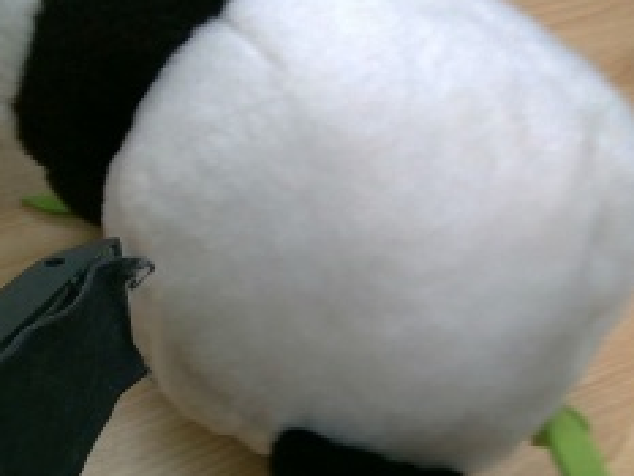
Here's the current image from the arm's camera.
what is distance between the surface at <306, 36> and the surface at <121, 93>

Approx. 1.8 in

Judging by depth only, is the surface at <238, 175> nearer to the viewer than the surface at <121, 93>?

Yes

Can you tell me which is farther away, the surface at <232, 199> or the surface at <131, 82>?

The surface at <131, 82>

